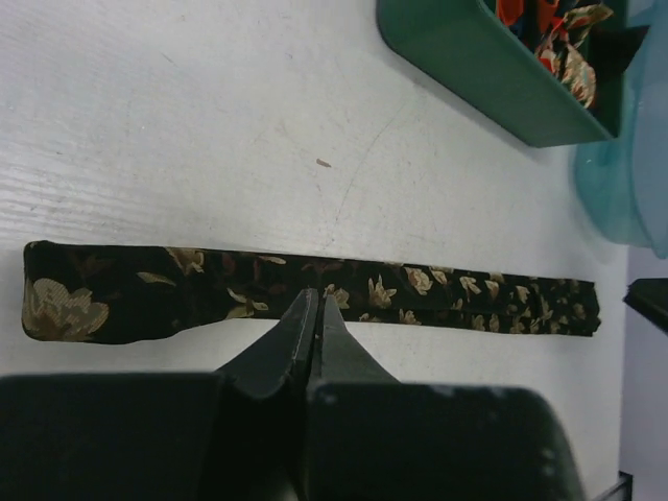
lens-to-point (548, 286) distance: 50 centimetres
lens-to-point (509, 99) distance: 36 centimetres
point (449, 147) z-depth: 37 centimetres
lens-to-point (98, 249) distance: 14 centimetres
3D distance between point (98, 249) and point (548, 286): 50 centimetres
true distance point (509, 99) to point (650, 148): 50 centimetres
